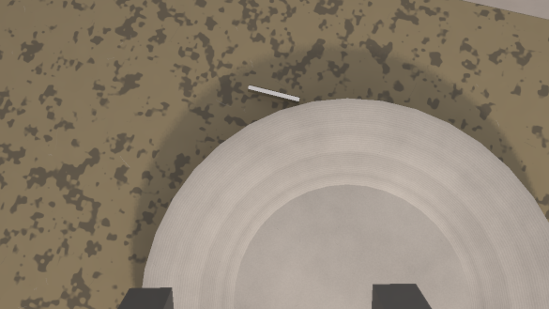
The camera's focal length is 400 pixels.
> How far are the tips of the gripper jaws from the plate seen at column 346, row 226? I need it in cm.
12.5
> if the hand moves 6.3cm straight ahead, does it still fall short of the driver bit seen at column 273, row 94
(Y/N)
Y.
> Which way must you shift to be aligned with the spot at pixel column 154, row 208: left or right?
left
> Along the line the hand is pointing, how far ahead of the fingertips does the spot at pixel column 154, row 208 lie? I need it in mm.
123
